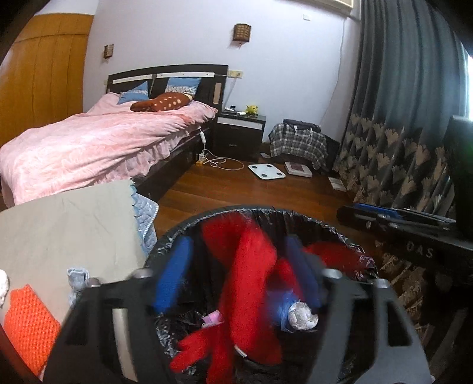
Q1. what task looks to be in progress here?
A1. A red cloth is being moved into or out of a round black bin.

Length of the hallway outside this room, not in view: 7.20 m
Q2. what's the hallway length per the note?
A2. The hallway is 7.20 m long.

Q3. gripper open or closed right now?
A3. Looks open

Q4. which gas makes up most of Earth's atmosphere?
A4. Nitrogen

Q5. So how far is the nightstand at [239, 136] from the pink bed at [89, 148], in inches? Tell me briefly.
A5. My estimate is 56.4 in.

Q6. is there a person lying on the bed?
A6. No, nobody there

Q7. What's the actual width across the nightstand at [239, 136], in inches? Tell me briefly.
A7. Looks like 19.9 in.

